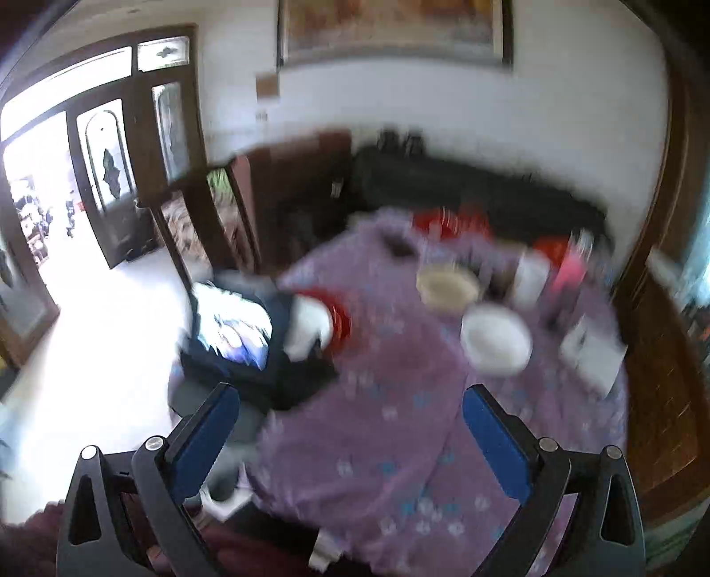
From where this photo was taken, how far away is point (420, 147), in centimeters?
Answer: Point (420, 147) sits about 159.6cm away.
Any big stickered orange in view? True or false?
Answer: False
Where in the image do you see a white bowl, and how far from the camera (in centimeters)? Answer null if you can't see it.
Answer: (495, 342), 50.6cm
